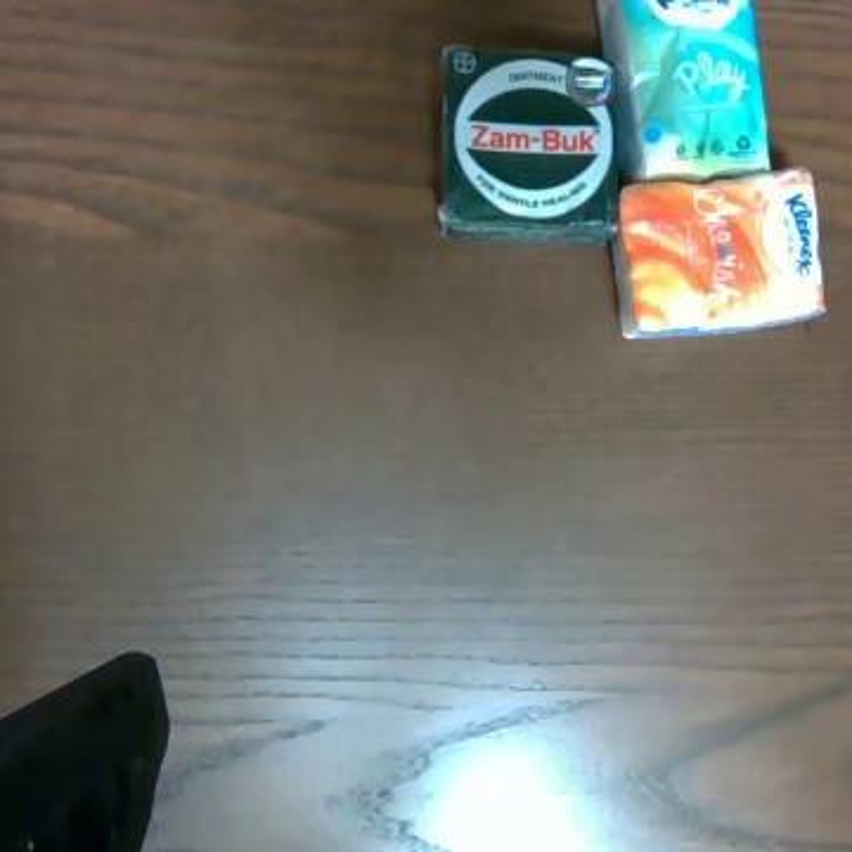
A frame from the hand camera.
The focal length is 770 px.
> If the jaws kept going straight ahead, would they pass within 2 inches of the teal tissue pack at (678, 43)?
No.
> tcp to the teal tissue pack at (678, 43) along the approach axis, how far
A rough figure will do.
Something like 9 inches.
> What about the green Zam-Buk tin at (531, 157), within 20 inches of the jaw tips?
Yes.
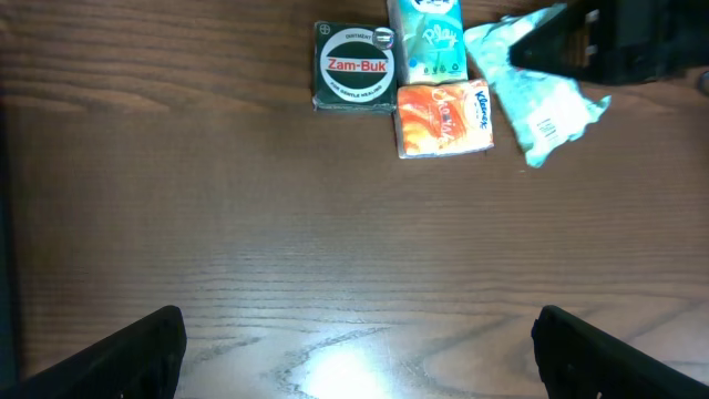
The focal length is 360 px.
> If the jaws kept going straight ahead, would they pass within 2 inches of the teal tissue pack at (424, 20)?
No.
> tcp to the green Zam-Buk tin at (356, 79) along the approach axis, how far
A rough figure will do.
Something like 8 inches.
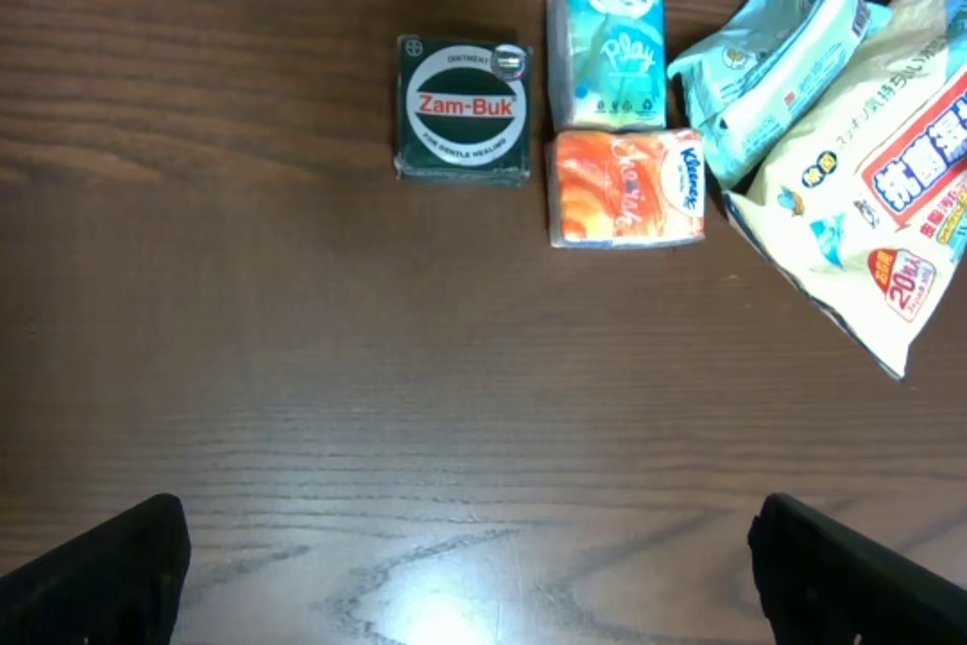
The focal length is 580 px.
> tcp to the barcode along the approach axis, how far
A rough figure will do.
Something like 10 inches.
